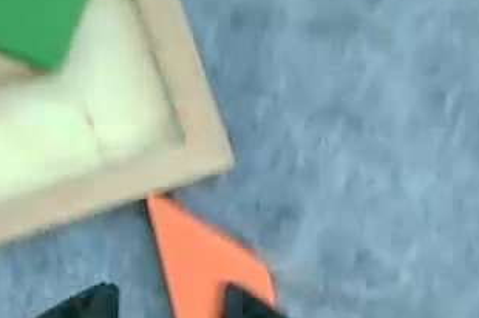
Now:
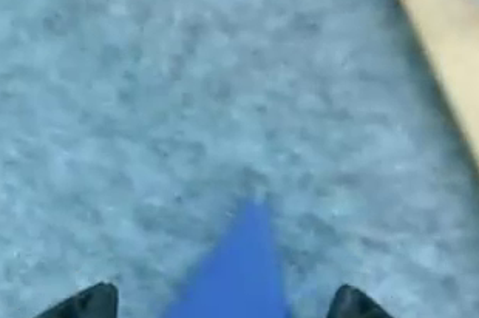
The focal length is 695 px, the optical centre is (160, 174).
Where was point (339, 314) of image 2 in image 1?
on the gripper
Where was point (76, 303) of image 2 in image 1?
on the gripper
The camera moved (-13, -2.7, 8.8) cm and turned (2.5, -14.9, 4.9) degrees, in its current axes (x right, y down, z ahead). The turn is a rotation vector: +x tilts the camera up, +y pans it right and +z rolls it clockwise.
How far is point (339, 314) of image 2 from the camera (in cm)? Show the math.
Match in image 1: it moves with the camera, so can't triangulate
Estimated depth: about 10.8 cm
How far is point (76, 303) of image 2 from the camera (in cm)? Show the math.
Match in image 1: it moves with the camera, so can't triangulate
Estimated depth: about 11.2 cm
